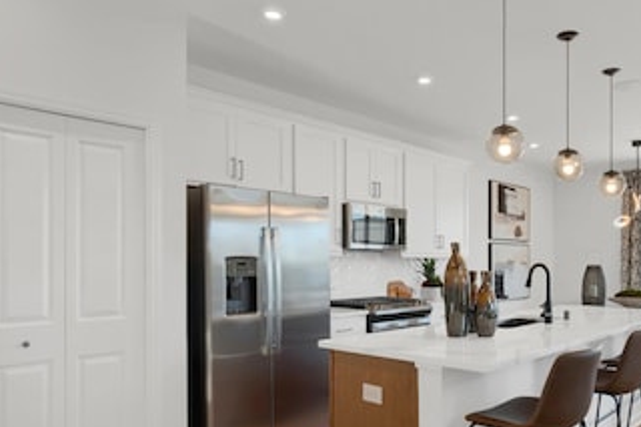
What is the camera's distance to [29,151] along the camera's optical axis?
9.92 ft

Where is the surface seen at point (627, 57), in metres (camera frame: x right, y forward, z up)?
(2.10, 3.57, 1.07)

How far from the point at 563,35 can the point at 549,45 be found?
0.18m

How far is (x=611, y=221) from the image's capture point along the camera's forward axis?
723 centimetres

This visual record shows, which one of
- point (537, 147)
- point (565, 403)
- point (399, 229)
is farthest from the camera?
point (537, 147)

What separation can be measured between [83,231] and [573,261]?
6666mm

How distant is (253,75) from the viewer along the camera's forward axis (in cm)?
449

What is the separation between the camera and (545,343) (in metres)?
2.37

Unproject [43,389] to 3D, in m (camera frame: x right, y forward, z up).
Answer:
(-1.30, 2.96, -0.87)

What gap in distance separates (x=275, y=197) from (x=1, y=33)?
1.58m

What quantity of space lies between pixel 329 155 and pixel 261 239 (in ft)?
4.04

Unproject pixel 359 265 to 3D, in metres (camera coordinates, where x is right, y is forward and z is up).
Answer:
(0.40, 5.22, -0.50)

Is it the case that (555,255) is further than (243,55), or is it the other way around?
(555,255)

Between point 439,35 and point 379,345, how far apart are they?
204 cm

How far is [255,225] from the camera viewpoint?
3.70 m

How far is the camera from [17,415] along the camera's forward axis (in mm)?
2887

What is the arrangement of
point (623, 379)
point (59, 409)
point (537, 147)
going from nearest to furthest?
point (623, 379) → point (59, 409) → point (537, 147)

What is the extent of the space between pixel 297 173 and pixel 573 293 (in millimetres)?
5240

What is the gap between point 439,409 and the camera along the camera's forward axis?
216 centimetres

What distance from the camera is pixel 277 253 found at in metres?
3.77

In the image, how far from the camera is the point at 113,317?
319cm

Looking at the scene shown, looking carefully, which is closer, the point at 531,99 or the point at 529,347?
the point at 529,347

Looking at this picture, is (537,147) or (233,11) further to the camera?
(537,147)
